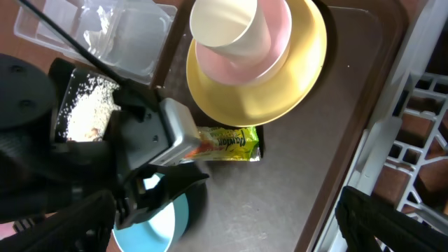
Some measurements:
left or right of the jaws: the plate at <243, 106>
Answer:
right
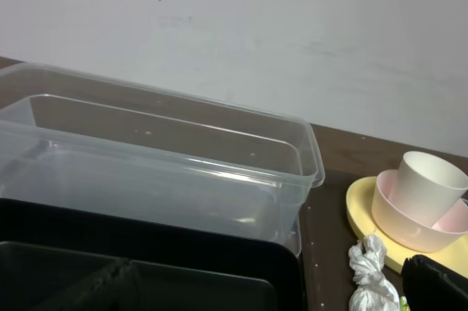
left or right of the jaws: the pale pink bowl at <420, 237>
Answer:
right
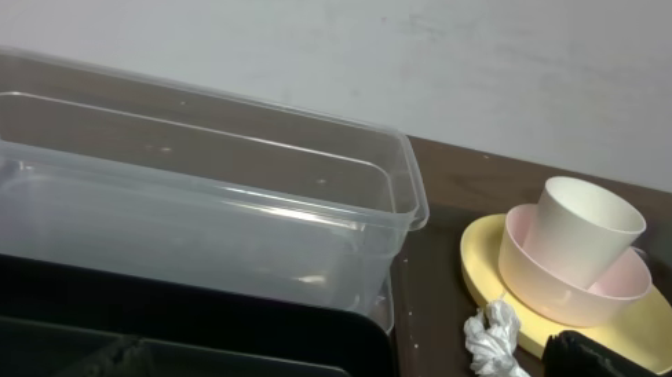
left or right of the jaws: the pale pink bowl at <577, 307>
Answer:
right
